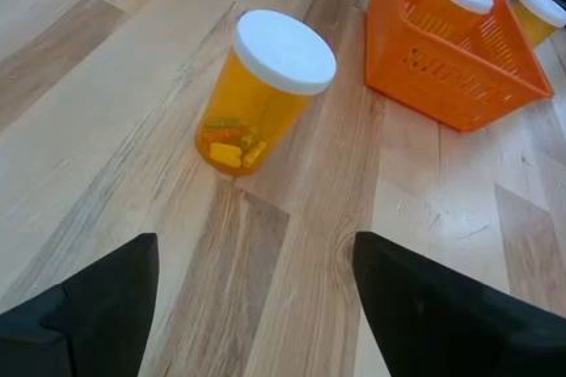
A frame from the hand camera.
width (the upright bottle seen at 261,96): 3.9cm
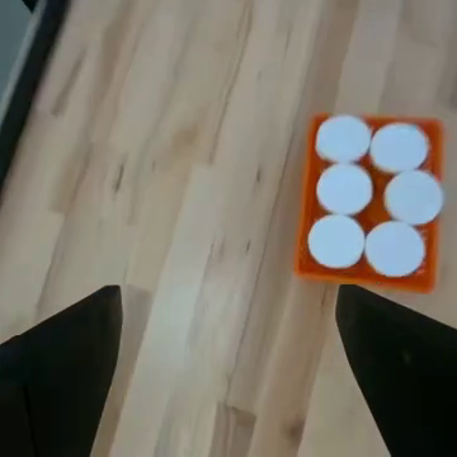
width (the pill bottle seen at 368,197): 4.5cm
